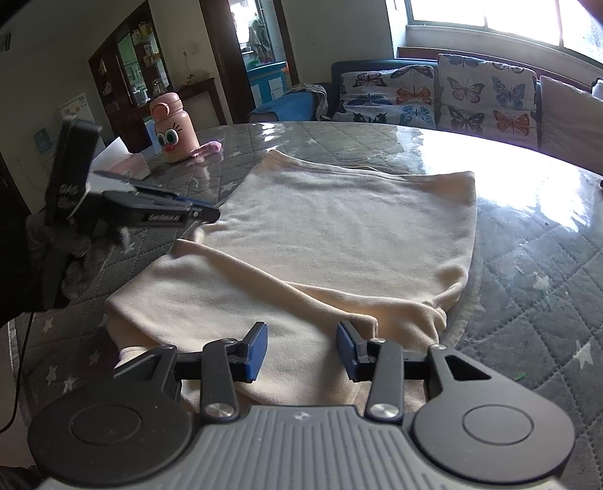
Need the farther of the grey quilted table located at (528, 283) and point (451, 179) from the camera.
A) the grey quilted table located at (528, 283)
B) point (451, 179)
B
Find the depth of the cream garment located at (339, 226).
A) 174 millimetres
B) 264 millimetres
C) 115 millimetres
B
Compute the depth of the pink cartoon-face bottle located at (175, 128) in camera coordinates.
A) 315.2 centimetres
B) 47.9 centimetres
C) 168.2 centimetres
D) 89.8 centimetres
B
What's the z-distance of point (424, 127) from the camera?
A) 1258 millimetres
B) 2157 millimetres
A
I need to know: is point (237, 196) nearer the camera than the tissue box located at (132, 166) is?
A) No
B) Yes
B
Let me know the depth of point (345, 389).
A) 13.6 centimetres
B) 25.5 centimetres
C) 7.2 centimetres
A
